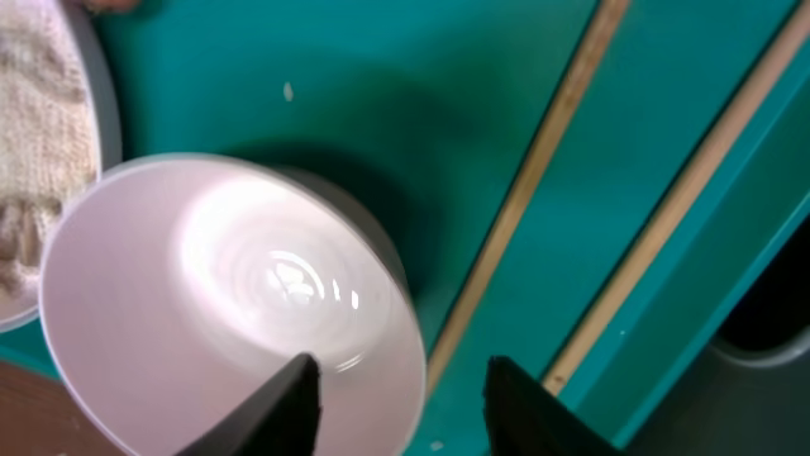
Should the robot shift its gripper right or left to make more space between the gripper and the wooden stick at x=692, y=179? left
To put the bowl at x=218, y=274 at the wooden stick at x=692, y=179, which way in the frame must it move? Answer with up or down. up
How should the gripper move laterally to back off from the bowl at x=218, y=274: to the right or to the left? right
